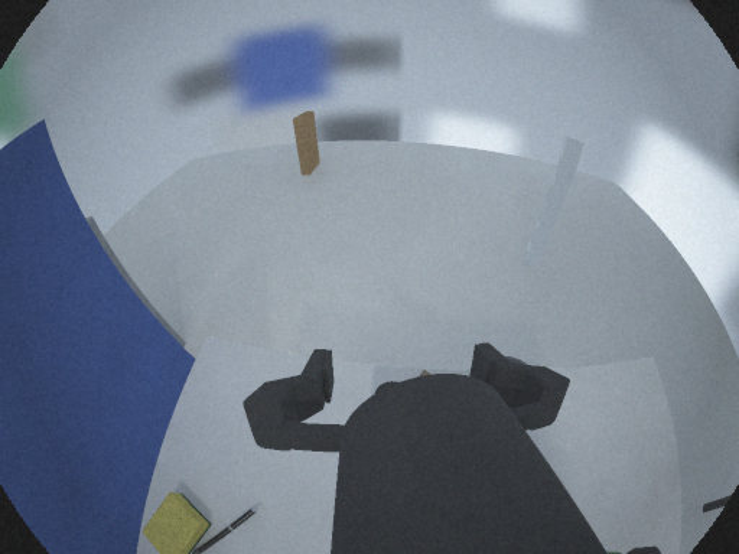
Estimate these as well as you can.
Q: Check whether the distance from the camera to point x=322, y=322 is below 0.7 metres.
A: No
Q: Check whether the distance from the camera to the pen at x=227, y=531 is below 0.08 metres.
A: No
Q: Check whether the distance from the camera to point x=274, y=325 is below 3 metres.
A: Yes
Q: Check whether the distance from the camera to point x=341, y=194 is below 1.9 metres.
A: No
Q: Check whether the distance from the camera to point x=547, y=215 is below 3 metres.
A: Yes
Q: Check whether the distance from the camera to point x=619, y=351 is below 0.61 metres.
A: No
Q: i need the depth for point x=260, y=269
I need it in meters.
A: 1.89 metres
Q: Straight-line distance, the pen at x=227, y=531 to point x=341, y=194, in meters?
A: 2.74 metres
